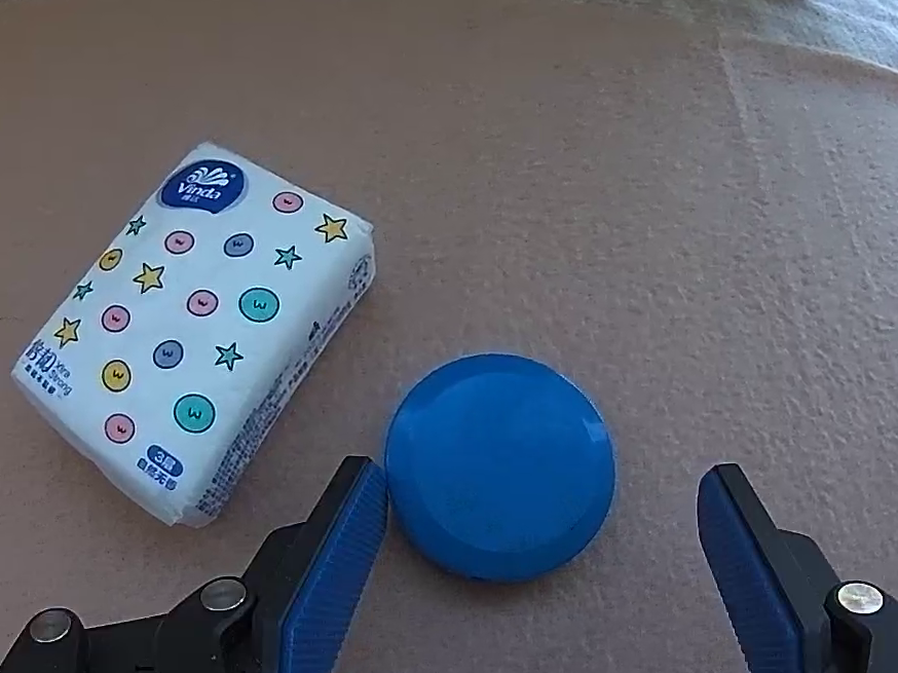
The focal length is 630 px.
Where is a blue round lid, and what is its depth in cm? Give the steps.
Location: (496, 447)
Edges: (499, 354), (499, 581)
Span in the image = 581 - 354 = 227 px
Physical span ≈ 4.9 cm
Depth = focal length * physical span / span in the image = 630 * 4.9 / 227 = 13.6 cm
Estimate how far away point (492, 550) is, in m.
0.120
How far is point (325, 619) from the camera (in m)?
0.082
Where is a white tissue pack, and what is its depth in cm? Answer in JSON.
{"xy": [182, 340], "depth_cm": 11.0}
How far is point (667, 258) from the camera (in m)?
0.179
